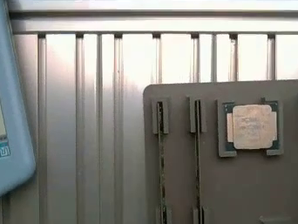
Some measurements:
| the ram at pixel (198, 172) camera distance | 13.4 inches |
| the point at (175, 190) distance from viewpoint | 13.6 inches |
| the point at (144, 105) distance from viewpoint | 13.9 inches |
